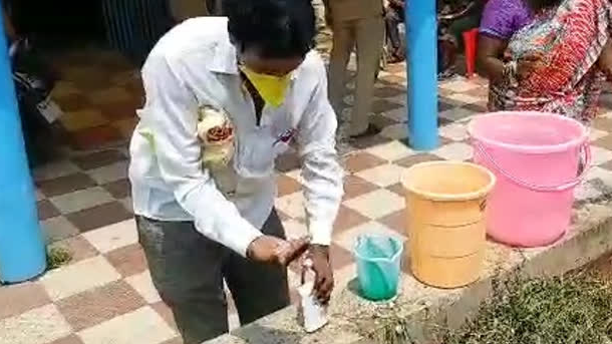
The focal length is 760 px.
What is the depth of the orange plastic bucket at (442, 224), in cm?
223.0
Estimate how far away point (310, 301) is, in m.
2.045
